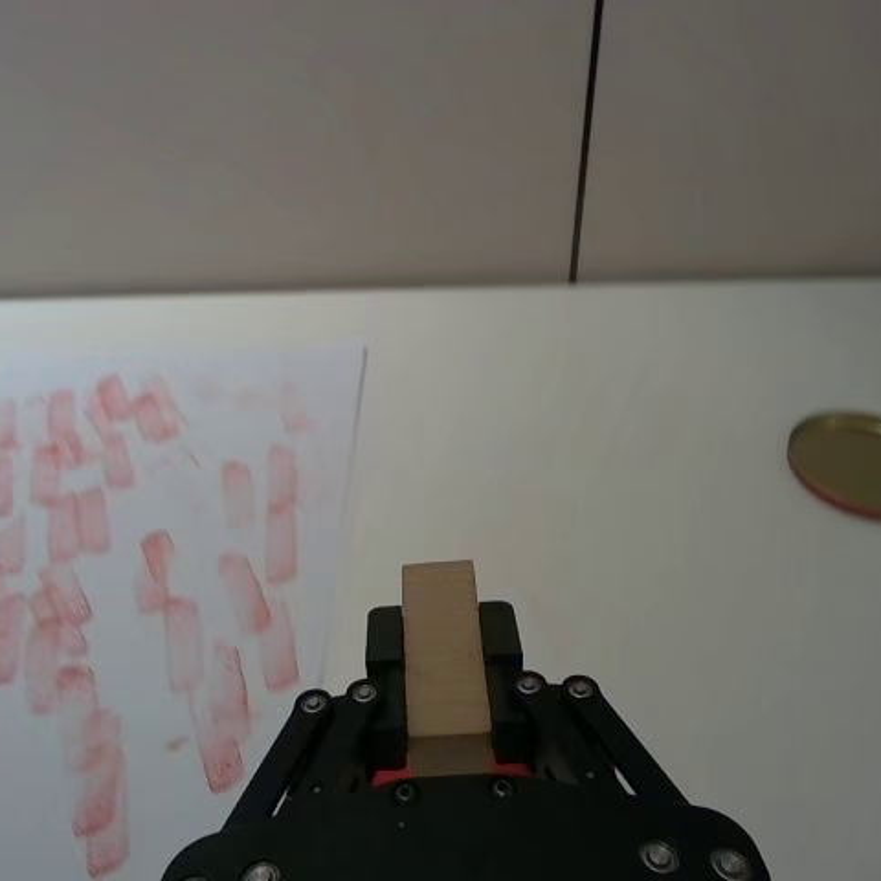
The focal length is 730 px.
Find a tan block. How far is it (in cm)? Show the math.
Pixel: (441, 670)
Edge pixels: (405, 670), (485, 666)
Size in the image = √((485 - 405)² + (670 - 666)²) = 80 px
Physical size ≈ 1.7 cm
Depth = focal length × physical size / size in the image = 730 × 1.7 / 80 = 15.5 cm
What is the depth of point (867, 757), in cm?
24.2
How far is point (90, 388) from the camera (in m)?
0.387
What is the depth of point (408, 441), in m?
0.350
